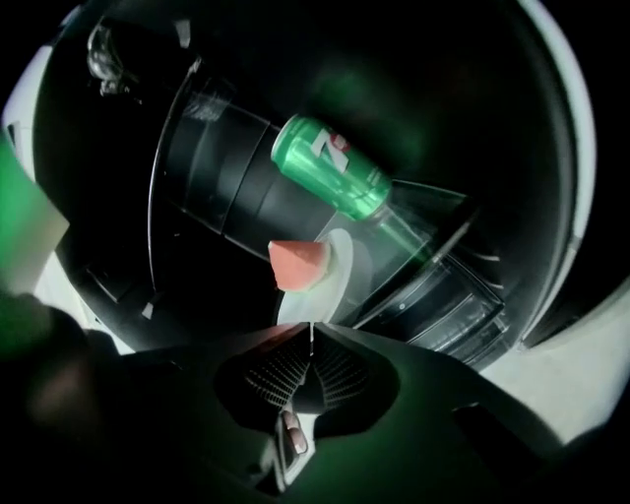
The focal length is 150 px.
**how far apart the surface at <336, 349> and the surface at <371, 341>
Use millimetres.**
~22mm

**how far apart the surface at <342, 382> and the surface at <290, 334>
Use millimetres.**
~45mm

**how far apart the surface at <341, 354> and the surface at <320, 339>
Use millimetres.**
~23mm

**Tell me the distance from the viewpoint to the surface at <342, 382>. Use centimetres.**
~7.3cm

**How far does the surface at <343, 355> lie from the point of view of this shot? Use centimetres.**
~7.4cm

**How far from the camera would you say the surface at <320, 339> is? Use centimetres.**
~9.6cm

